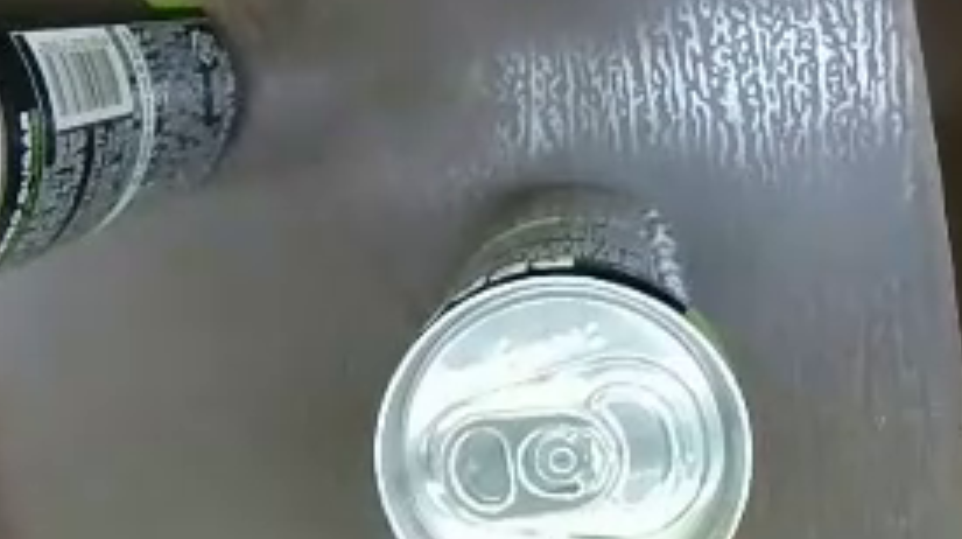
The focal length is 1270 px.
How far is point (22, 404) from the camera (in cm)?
29.9
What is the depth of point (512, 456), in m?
0.167
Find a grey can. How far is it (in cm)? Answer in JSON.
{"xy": [564, 442], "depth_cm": 16.6}
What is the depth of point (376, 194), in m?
0.284
